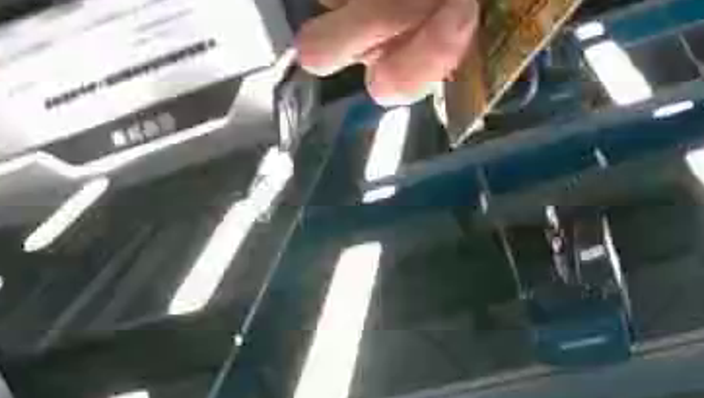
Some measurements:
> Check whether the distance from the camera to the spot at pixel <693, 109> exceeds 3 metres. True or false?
True
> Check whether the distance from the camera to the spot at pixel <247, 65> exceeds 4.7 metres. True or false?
True
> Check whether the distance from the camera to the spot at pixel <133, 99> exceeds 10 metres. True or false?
False
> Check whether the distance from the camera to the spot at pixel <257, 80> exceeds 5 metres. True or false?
True
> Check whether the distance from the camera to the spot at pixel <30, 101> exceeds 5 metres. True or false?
True
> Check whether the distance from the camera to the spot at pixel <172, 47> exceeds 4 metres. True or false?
True
